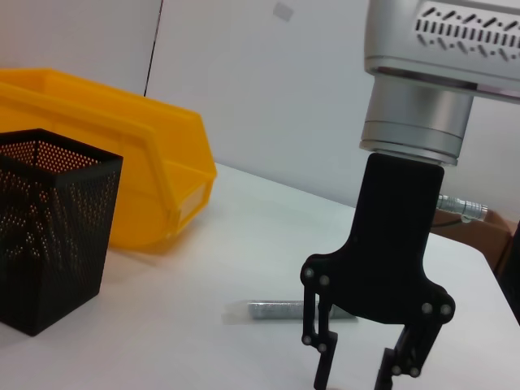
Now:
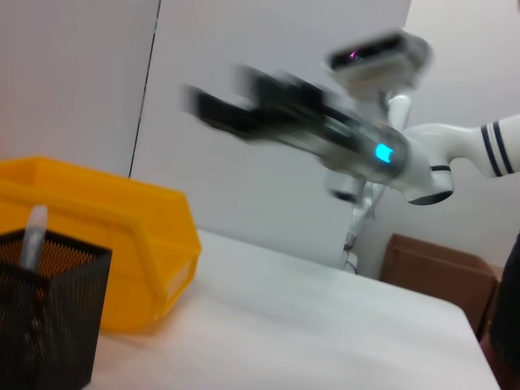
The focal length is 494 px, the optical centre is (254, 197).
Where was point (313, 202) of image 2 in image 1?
[334, 137]
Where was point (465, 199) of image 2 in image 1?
[487, 151]
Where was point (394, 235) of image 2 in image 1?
hidden
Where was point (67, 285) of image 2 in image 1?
[74, 186]
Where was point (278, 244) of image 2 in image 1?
[295, 180]
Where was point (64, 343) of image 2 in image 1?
[71, 248]
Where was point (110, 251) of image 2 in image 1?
[120, 158]
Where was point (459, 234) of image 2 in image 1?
[478, 187]
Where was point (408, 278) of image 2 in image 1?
hidden
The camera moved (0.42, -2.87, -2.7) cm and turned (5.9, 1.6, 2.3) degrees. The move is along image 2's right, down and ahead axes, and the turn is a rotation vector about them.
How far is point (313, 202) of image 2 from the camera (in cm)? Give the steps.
Match in image 1: (334, 137)
Lens distortion: small
With the camera's turn undone = (334, 137) rotated by (-5.9, -1.6, -2.3) degrees = (318, 185)
Parallax in y = 185 - 202 = -17 px
Pixels from centre = 185 - 197 = -12 px
Depth = (focal length * move down - pixels from centre * move ahead) / parallax = (494 * (-2.87) - (-12) * (-2.7)) / (-17) = (-1417.78 - 32.4) / (-17) = -1450.18 / (-17) = 85.3 cm
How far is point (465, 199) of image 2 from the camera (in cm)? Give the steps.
Match in image 1: (487, 151)
Lens distortion: small
With the camera's turn undone = (487, 151) rotated by (-5.9, -1.6, -2.3) degrees = (468, 193)
Parallax in y = 193 - 199 = -6 px, too small to triangulate
Depth by eye ~ 264.8 cm
